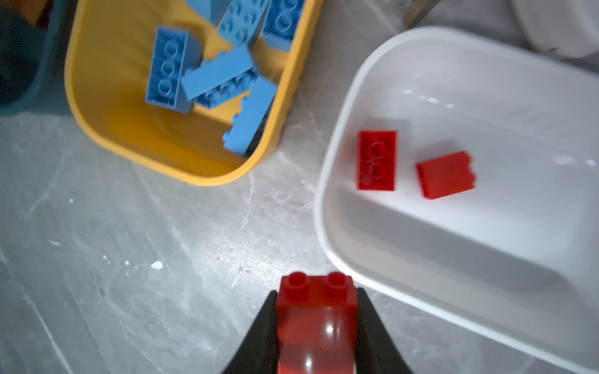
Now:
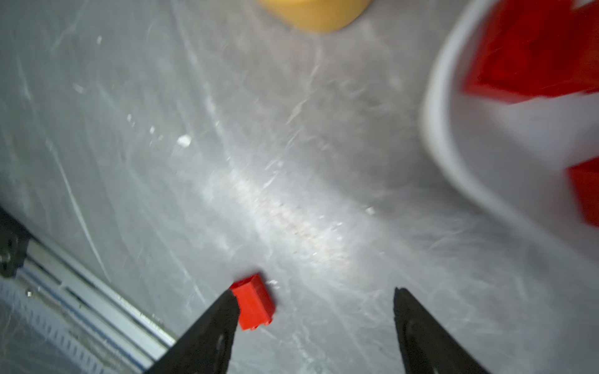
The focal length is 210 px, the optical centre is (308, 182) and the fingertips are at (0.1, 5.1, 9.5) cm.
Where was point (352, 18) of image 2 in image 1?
[269, 153]
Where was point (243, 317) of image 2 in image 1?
out of view
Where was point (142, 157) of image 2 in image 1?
[120, 288]
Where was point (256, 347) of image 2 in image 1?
out of view
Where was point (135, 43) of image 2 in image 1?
[104, 197]
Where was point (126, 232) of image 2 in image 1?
[112, 361]
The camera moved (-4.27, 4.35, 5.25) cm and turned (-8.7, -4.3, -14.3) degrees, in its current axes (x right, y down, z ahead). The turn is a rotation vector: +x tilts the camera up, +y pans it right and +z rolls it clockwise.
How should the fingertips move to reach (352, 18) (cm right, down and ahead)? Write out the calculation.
Same point in image 1: (269, 153)
Lens distortion: small, but non-square pixels can throw off triangulation
Depth: about 14.6 cm
Right of the camera: about 3.1 cm
Down from the camera: about -10.7 cm
Offset = (right, down, depth) - fingertips = (3.1, -10.7, 14.6) - (0.1, 5.1, 9.5) = (3.0, -15.8, 5.1) cm
Between the fingers? no
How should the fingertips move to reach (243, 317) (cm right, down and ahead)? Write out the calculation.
Same point in image 1: out of view, so can't triangulate
Depth: about 19.6 cm
Right of the camera: about -6.1 cm
Down from the camera: about 11.8 cm
Offset = (right, down, depth) - fingertips = (-6.1, 11.8, 19.6) - (0.1, 5.1, 9.5) = (-6.2, 6.7, 10.1) cm
Between the fingers? no
